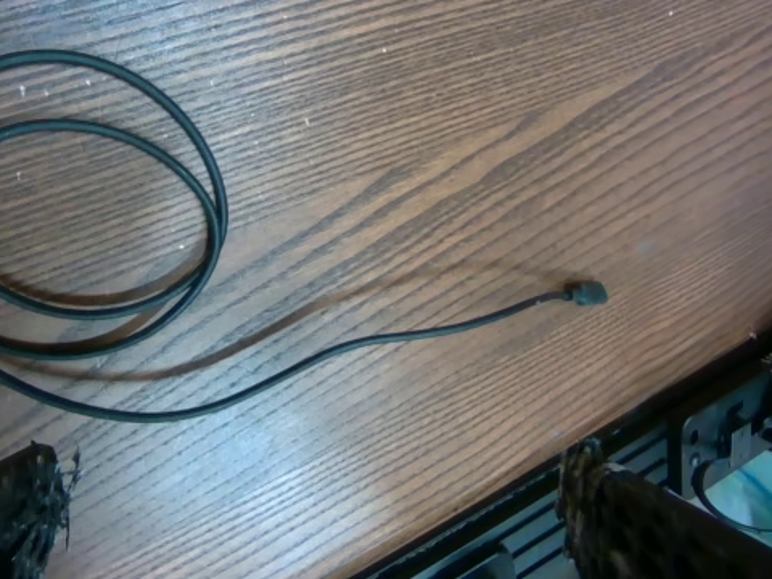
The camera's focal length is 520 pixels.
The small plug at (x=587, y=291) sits 0.236 m from the gripper's fingertips.
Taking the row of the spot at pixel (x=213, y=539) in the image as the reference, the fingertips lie above it.
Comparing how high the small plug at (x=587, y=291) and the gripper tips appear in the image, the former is higher.
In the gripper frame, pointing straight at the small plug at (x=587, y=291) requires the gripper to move down.
